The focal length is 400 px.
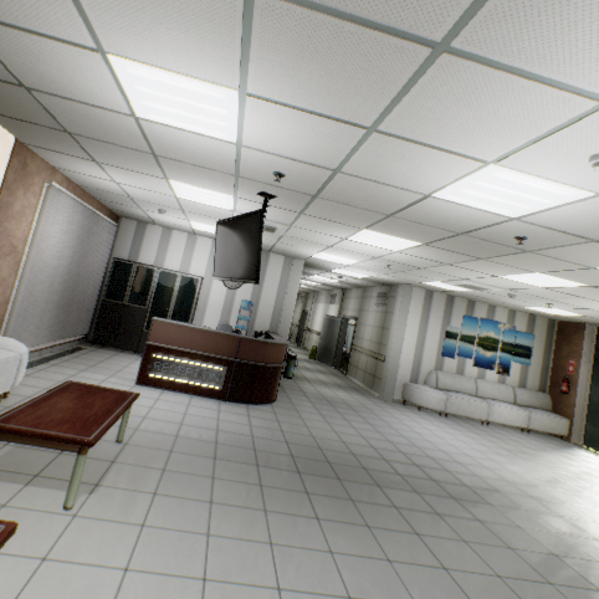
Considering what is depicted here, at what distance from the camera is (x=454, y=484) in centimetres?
577

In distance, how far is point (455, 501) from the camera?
514 centimetres

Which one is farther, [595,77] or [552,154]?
[552,154]

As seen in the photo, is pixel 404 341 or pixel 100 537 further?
pixel 404 341

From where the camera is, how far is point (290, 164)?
157 inches

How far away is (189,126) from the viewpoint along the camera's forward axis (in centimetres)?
354

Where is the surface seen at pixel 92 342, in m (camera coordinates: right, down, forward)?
(-4.97, 0.99, 9.51)

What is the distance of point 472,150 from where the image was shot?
2.97 m

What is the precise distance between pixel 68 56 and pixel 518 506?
6910 millimetres

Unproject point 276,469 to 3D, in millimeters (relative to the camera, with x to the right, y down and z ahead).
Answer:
(-279, 1951, 4826)

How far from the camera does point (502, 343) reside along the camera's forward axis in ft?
39.5

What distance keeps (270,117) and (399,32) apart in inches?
53.7

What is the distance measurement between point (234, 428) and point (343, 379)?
8.18 meters

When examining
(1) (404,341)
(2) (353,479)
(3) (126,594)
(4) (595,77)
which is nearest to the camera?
(4) (595,77)

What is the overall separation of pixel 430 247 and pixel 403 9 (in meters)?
4.93

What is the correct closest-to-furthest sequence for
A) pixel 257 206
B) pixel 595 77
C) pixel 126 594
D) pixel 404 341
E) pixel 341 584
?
pixel 595 77, pixel 126 594, pixel 341 584, pixel 257 206, pixel 404 341

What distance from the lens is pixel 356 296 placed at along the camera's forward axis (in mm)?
15576

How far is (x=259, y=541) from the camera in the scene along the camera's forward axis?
3316mm

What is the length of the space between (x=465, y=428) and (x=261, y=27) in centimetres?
1008

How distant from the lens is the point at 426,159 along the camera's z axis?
3.27 metres

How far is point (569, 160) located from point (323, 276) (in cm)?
1120

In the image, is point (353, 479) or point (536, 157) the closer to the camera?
point (536, 157)

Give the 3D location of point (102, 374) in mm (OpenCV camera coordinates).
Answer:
(-3571, 1326, 7226)
